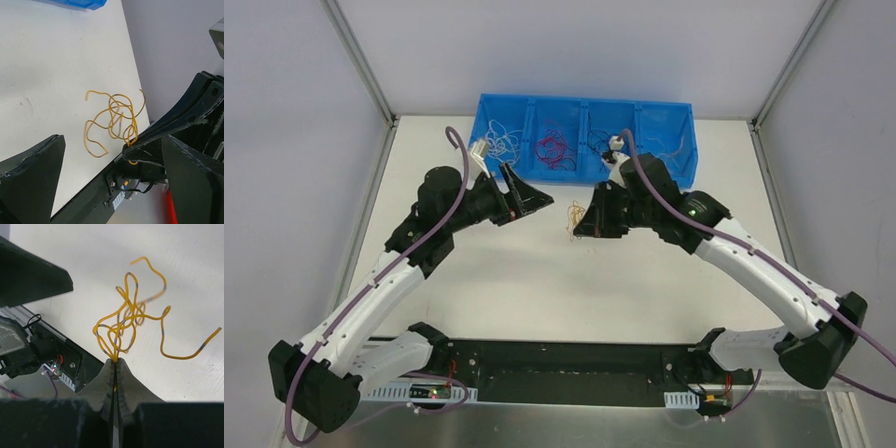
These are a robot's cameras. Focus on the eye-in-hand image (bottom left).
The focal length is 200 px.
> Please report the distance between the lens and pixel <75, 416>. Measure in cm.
Maybe 3.1 cm.
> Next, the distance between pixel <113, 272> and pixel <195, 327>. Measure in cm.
About 18.4 cm apart.
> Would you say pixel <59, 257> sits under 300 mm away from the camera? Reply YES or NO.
NO
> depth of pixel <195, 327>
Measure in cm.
It's 31.7 cm away.
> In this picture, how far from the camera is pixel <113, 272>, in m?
Roughly 0.386 m from the viewpoint.
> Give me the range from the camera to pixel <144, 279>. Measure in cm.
I'd say 35.0 cm.
